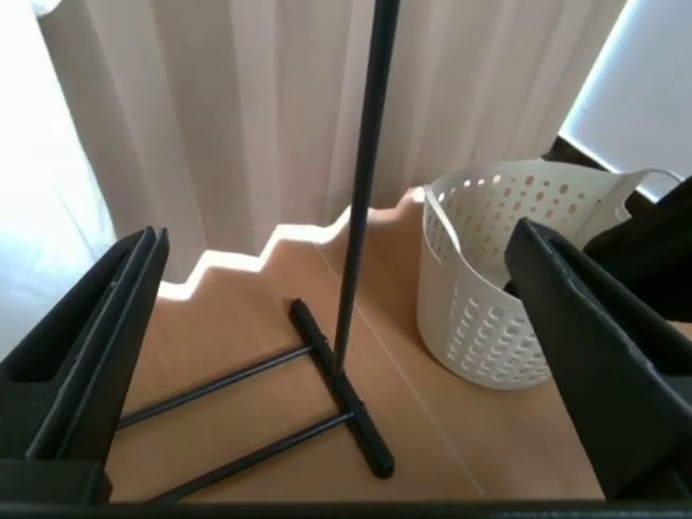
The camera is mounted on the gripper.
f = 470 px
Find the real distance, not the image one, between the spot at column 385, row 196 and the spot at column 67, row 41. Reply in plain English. approx 81.5 centimetres
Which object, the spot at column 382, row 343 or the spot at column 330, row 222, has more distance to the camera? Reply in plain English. The spot at column 330, row 222 is the more distant one.
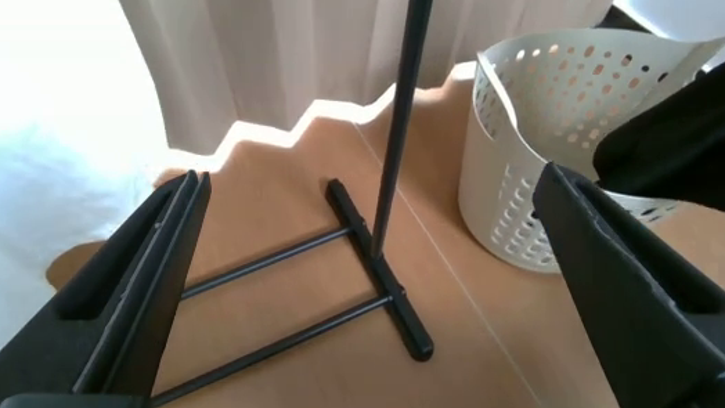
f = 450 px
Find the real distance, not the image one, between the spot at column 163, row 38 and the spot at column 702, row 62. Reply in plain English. approx 89.4 centimetres
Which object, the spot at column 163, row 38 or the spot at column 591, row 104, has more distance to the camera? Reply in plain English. The spot at column 591, row 104 is the more distant one.
